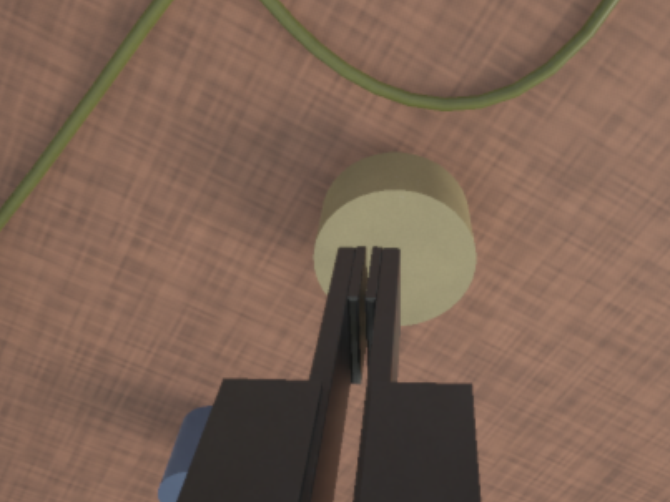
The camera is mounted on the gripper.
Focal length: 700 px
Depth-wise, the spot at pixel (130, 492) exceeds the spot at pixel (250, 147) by 10.4 centimeters.
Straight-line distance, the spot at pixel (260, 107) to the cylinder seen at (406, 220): 6.4 centimeters.
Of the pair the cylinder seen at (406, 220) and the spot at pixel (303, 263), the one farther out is the spot at pixel (303, 263).
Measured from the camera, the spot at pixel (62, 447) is 33.9 centimeters away.
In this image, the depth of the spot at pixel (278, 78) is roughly 23.5 centimeters.
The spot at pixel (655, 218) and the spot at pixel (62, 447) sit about 27.7 centimeters from each other.
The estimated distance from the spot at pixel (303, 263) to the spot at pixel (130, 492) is 15.8 centimeters.
